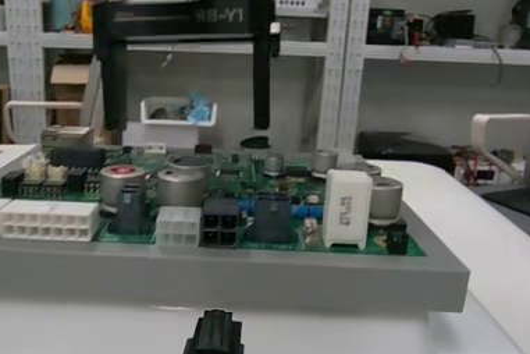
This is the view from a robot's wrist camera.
Question: How much distance separates the camera from the small white connector seen at <170, 226>, in centimetres?
Answer: 19 centimetres

